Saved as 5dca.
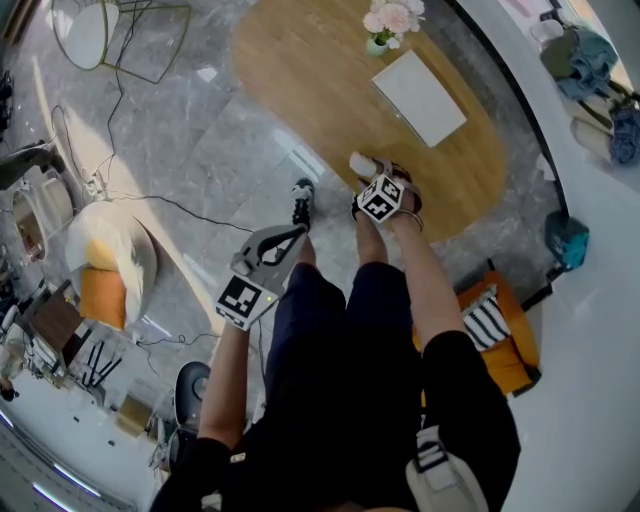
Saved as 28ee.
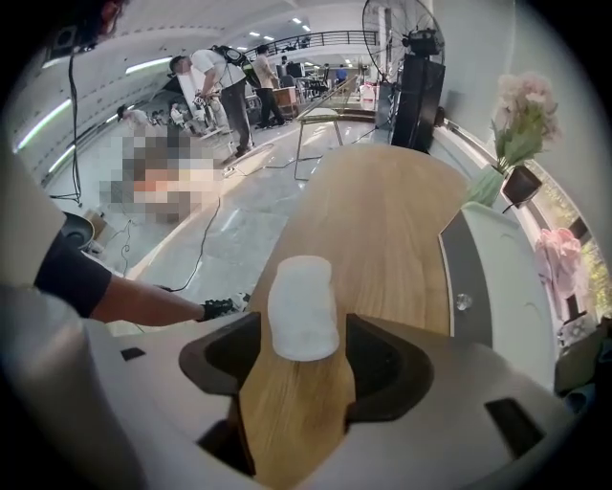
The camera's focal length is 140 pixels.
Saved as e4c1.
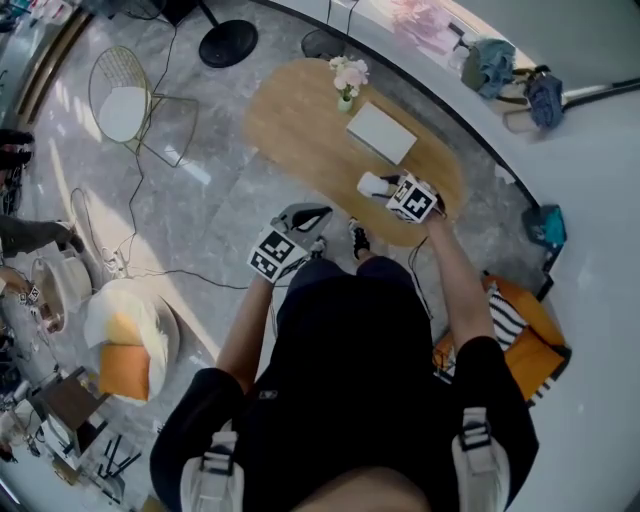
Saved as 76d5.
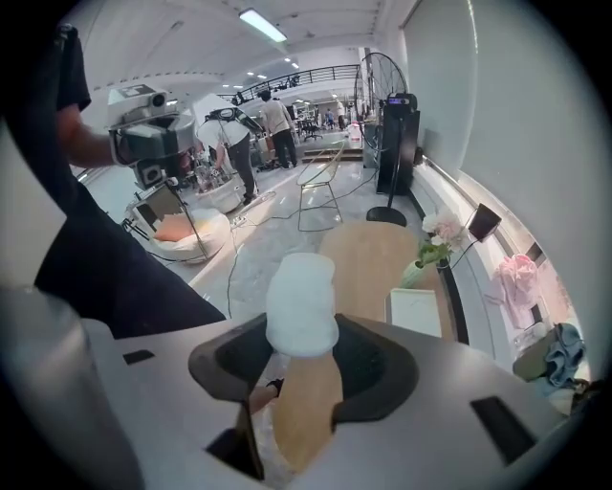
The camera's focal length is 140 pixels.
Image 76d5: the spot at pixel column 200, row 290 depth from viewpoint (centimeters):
116.6
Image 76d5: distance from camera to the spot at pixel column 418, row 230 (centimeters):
127.3
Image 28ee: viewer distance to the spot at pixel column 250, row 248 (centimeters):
82.9
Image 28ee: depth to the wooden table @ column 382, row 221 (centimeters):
22.6
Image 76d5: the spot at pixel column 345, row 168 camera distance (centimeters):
266.4
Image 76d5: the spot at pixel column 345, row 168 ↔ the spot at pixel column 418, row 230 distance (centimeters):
197.8
